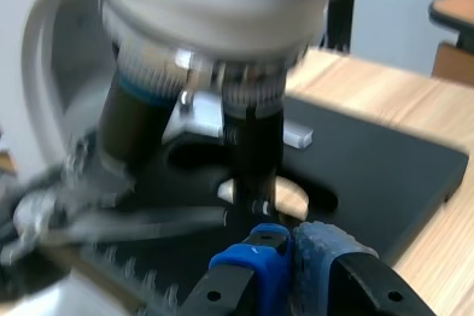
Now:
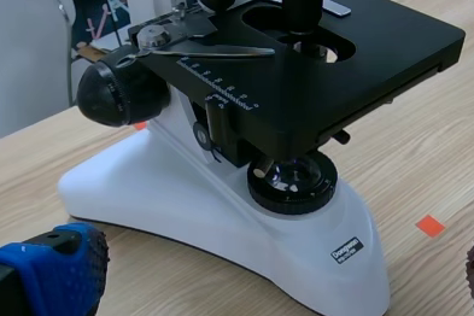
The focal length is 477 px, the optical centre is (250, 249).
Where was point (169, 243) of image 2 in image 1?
out of view
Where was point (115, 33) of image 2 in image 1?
hidden
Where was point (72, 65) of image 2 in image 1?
out of view
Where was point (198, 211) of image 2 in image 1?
out of view
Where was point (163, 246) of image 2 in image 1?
out of view
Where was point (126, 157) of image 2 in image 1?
out of view
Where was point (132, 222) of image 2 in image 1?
out of view
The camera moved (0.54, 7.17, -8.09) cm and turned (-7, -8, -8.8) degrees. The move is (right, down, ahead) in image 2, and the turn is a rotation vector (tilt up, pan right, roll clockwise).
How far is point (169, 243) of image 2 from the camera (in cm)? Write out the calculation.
Match in image 1: out of view, so can't triangulate
Depth ≈ 41.3 cm
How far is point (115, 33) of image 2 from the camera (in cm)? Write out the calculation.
Match in image 1: hidden, so can't triangulate
Depth ≈ 123.9 cm
